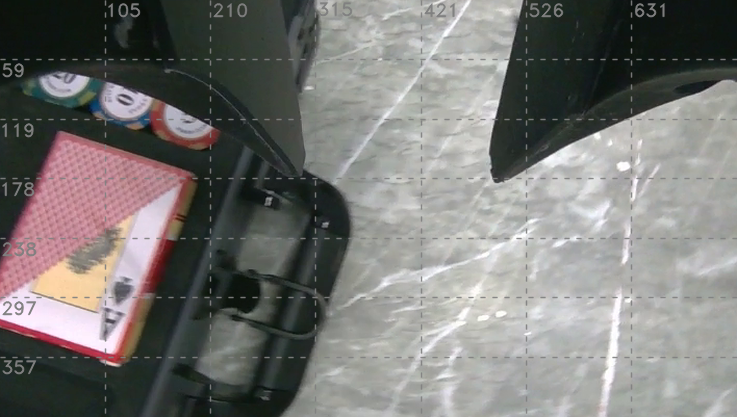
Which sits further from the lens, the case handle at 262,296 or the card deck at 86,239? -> case handle
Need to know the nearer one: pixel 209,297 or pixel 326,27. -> pixel 209,297
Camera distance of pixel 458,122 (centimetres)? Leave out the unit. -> 28
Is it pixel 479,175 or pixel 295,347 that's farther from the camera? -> pixel 479,175
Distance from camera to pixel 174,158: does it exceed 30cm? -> No.
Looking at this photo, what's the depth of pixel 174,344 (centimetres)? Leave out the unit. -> 20
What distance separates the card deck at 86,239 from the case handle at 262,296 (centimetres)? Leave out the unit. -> 9
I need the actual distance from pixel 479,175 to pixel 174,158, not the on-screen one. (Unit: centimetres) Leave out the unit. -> 17
